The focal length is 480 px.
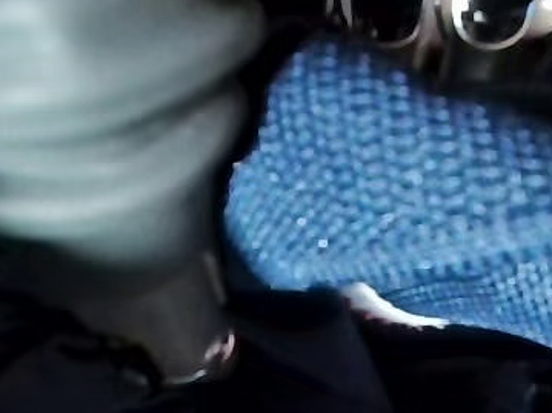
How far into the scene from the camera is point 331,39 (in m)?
0.07

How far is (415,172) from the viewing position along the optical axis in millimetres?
57

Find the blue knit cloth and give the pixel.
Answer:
(509,220)

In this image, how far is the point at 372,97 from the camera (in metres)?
0.06

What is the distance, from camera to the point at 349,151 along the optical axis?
0.196 ft

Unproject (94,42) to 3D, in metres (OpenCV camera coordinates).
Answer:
(-0.020, -0.018, 0.058)

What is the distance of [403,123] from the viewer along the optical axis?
0.194ft

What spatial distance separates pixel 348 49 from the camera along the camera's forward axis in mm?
66

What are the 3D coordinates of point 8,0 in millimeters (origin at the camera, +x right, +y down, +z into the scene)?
(-27, -21, 55)

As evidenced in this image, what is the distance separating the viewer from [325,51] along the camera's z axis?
0.07 meters

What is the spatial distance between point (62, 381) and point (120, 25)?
0.06 meters

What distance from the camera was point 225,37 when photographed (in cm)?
6.4

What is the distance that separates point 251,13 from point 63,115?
0.03 meters
